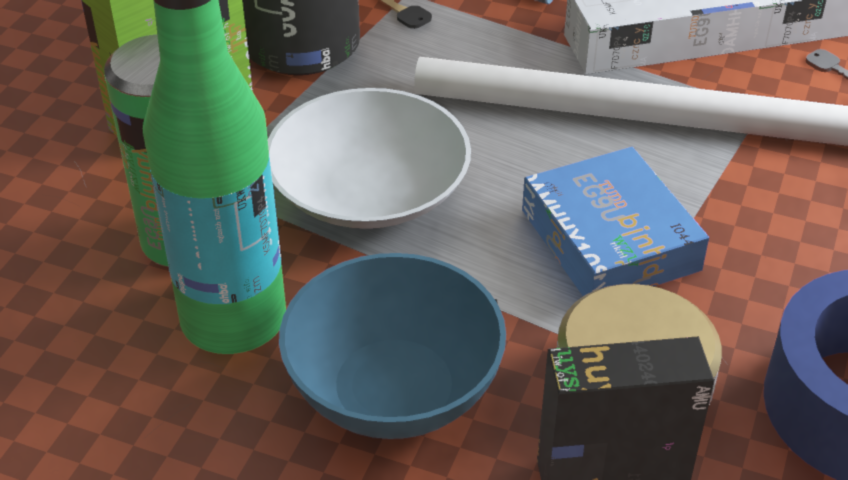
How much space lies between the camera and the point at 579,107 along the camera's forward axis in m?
0.853

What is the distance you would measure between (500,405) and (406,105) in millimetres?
233

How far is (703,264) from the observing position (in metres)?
0.756

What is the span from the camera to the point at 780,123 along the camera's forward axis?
0.832 m

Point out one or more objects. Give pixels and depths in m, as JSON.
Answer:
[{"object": "box", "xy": [624, 410], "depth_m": 0.596}, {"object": "key", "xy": [825, 62], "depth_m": 0.904}]

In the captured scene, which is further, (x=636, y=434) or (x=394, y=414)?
(x=394, y=414)

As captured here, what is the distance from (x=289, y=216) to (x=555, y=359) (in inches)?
9.99

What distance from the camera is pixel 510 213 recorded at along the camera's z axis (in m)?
0.797

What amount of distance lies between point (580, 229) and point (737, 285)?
0.320 ft

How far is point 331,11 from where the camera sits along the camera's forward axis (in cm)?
86.6

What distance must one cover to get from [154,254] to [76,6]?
0.958 feet

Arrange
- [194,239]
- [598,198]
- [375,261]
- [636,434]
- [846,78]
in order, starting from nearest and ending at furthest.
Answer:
1. [636,434]
2. [194,239]
3. [375,261]
4. [598,198]
5. [846,78]

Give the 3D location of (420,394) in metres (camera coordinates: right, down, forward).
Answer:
(-0.002, 0.082, 0.689)

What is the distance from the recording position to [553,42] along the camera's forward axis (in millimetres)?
927

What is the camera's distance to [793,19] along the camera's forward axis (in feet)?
2.980

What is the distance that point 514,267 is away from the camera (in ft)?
2.503

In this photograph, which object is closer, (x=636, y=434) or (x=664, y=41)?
(x=636, y=434)

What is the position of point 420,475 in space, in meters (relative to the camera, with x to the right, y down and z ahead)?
(-0.002, 0.119, 0.656)
